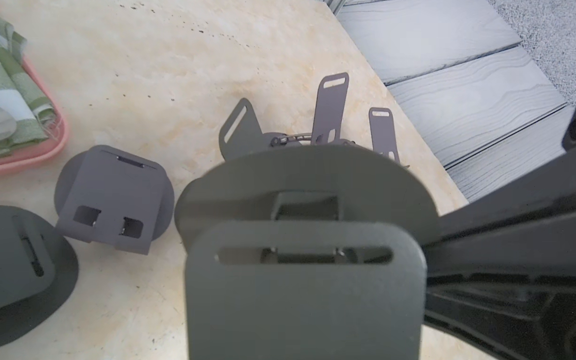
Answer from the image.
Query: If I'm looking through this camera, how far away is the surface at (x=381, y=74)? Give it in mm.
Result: 719
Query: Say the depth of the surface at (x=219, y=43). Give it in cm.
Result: 44.7
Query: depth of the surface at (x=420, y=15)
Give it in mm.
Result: 655
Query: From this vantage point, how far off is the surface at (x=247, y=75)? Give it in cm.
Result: 44.5
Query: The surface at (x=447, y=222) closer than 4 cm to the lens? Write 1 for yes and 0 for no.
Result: 0
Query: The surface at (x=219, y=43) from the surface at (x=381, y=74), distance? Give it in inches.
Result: 16.0
